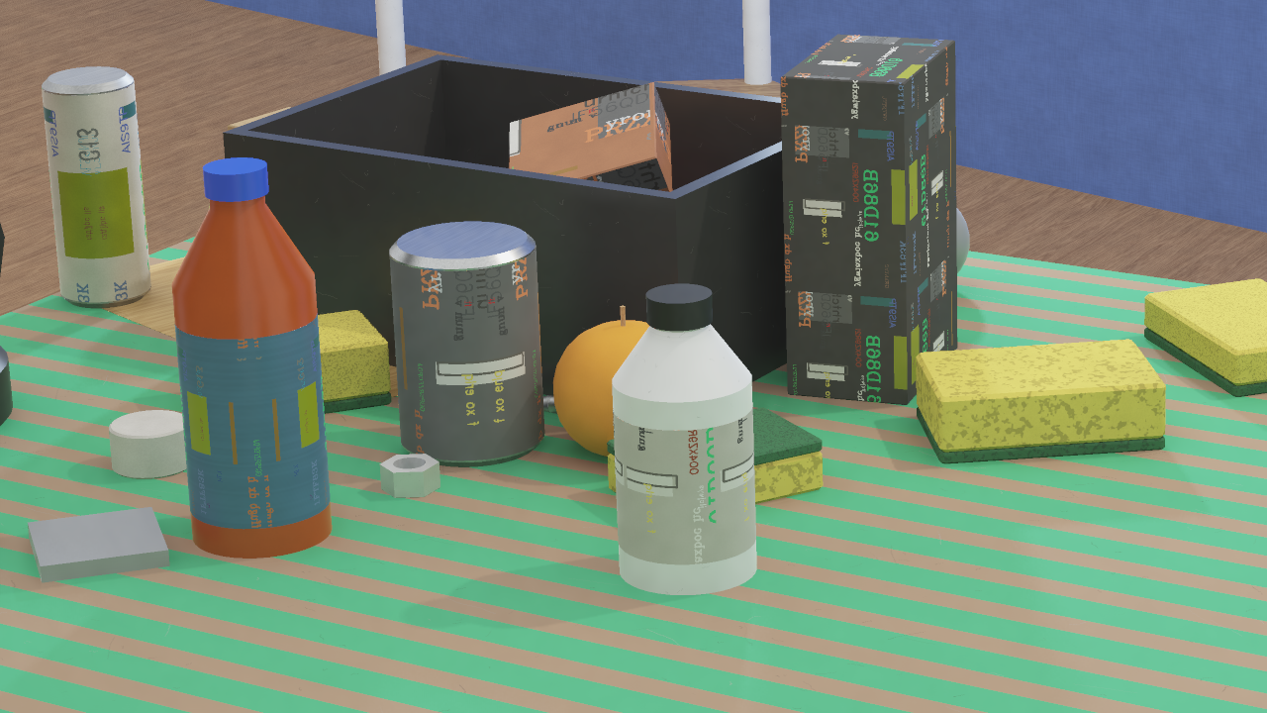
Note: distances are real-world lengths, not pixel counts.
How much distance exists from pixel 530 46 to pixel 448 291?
12.834 feet

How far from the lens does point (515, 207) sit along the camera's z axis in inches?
72.25

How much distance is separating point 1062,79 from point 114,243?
295.5 centimetres

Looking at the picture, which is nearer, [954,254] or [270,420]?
[270,420]

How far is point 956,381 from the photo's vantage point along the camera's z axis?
1.750 metres

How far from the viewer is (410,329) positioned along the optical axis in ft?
5.722

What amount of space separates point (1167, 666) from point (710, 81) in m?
2.186

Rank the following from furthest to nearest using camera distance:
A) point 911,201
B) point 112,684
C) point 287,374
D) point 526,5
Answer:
point 526,5 > point 911,201 > point 287,374 > point 112,684

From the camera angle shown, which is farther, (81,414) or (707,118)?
(707,118)

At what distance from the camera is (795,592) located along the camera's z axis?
1.588m

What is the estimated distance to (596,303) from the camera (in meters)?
1.823

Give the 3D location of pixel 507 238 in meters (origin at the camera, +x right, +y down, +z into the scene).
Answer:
(-0.064, -0.060, 1.756)

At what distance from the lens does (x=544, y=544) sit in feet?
5.433

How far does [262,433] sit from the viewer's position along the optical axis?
163.3cm

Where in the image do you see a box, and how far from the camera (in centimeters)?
(869, 215), 179.7 centimeters

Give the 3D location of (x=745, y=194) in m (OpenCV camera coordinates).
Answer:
(0.059, -0.085, 1.833)

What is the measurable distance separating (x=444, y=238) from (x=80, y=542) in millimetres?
246

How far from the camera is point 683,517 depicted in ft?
5.174

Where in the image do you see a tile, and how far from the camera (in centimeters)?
[97,545], 165.3 centimeters
